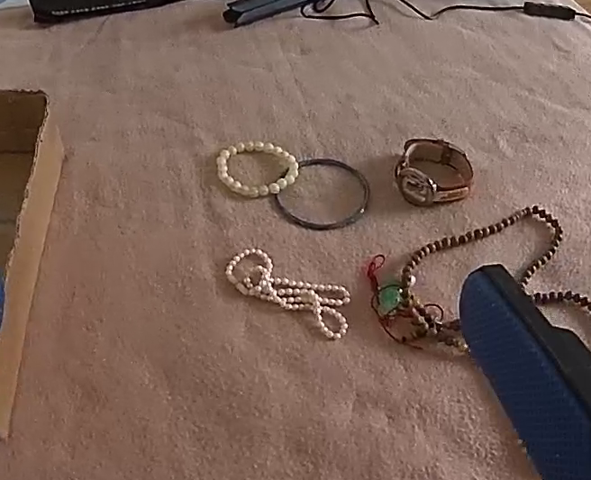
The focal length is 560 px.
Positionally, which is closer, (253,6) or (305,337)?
(305,337)

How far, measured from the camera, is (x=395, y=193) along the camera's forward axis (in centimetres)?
41.9

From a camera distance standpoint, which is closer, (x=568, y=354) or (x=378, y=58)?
(x=568, y=354)

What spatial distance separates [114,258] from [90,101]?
0.185m

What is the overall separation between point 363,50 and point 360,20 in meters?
0.061

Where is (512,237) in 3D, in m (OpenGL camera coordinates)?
(0.161, -0.004, -0.393)

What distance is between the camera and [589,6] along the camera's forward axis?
1293 mm

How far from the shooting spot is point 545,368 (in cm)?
8.7

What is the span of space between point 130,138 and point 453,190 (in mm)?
264

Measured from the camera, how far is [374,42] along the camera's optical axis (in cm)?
54.9

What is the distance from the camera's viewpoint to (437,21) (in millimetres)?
580

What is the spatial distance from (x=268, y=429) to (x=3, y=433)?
15.1 centimetres

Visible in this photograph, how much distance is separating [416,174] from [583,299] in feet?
0.510

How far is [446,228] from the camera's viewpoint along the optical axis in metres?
0.398

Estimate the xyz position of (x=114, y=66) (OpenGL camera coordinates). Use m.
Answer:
(-0.178, 0.169, -0.509)

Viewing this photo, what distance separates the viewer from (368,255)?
382 mm

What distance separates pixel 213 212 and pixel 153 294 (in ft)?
0.260

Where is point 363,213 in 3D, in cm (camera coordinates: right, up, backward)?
(5.0, 1.8, -40.5)

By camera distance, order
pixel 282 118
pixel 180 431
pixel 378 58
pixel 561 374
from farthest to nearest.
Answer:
pixel 378 58, pixel 282 118, pixel 180 431, pixel 561 374

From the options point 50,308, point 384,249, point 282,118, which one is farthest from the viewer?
point 282,118

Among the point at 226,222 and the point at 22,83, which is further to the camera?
the point at 22,83

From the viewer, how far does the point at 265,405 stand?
12.32 inches

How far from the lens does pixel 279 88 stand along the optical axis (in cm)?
49.3
